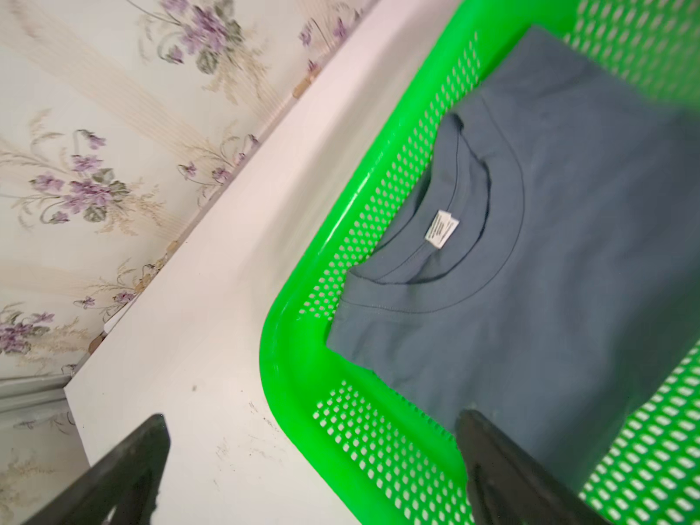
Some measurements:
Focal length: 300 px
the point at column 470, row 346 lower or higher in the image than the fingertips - Higher
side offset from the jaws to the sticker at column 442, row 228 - Right by 10.6 centimetres
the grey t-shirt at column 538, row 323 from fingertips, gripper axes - Right by 17.3 centimetres, down by 5.8 centimetres and forward by 12.1 centimetres
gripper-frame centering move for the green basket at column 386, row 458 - Right by 5.2 centimetres and down by 13.2 centimetres
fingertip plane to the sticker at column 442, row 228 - 16.9 centimetres
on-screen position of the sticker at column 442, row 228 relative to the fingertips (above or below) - Above
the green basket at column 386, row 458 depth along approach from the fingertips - 6.9 centimetres
